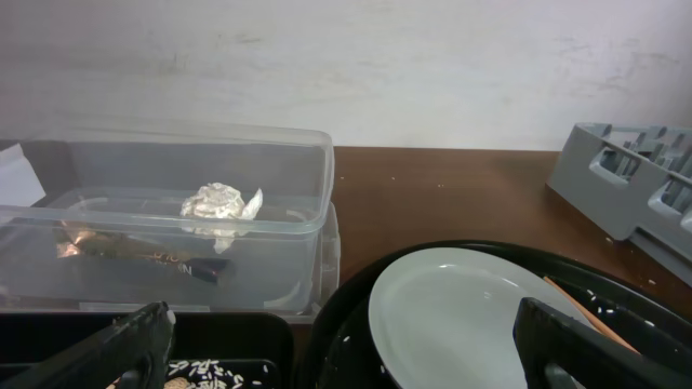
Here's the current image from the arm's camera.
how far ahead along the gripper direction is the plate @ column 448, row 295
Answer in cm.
Around 18.4cm forward.

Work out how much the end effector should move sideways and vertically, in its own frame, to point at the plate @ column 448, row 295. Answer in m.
The gripper should go 0.096m to the right and 0.157m down.

